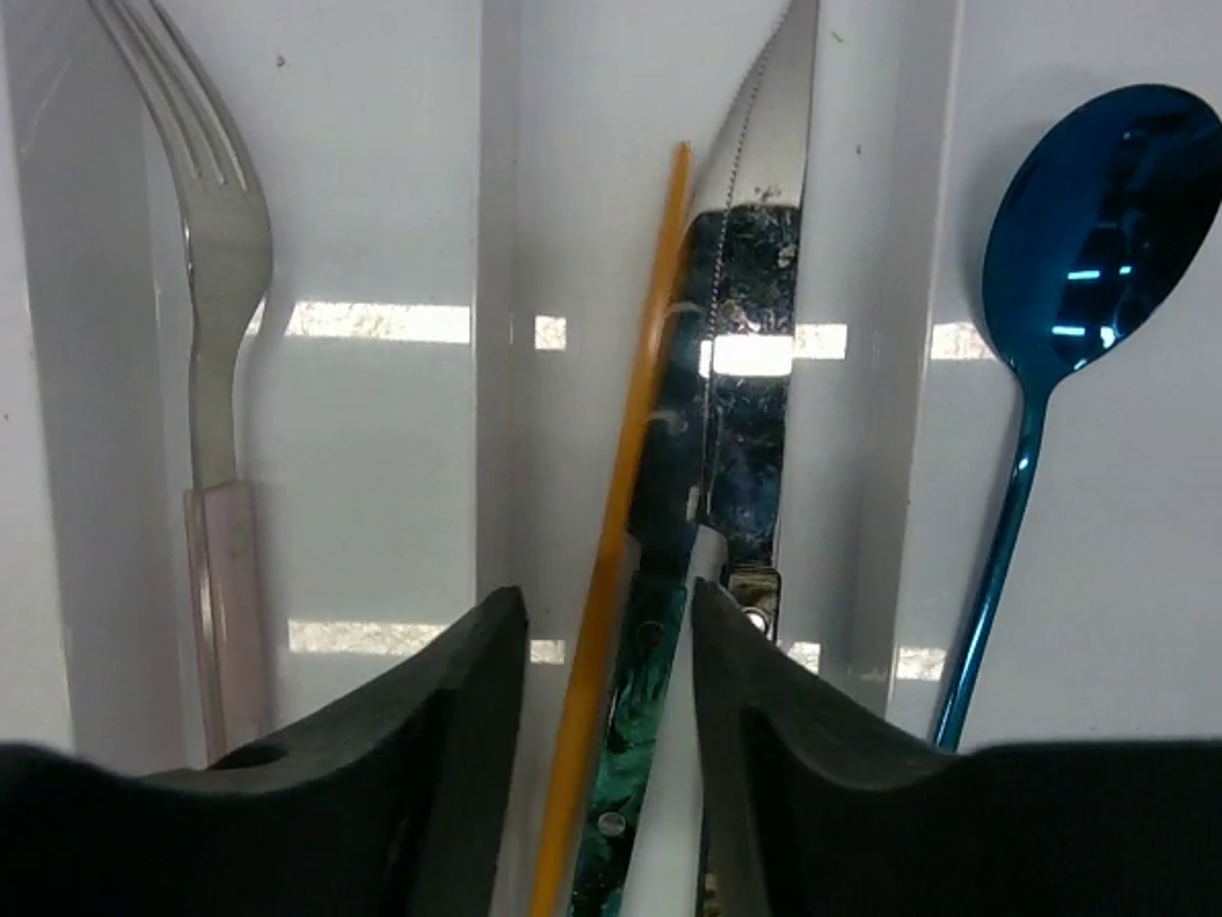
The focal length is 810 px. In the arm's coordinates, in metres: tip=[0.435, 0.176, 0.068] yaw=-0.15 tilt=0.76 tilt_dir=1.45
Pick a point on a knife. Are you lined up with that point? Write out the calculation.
Knife: pixel (716, 440)
Where the gripper would land if lowered vertically: (616, 567)
Offset right in the image ≈ 0.022 m
Offset up in the image ≈ 0.029 m
Image right, in the arm's axes = (cos(yaw), sin(yaw)) = (cos(-0.15), sin(-0.15)) = (0.989, -0.149)
Image up, in the arm's axes = (-sin(yaw), cos(yaw)) = (0.149, 0.989)
Move = offset right · image right + offset up · image up = 0.022 · (0.989, -0.149) + 0.029 · (0.149, 0.989) = (0.026, 0.025) m
Goal = tip + move = (0.435, 0.176) + (0.026, 0.025) = (0.461, 0.201) m
Length of the move = √(0.026² + 0.025²) = 0.036 m
Lined up (within 0.02 m)? 0.036 ≥ 0.02, so no
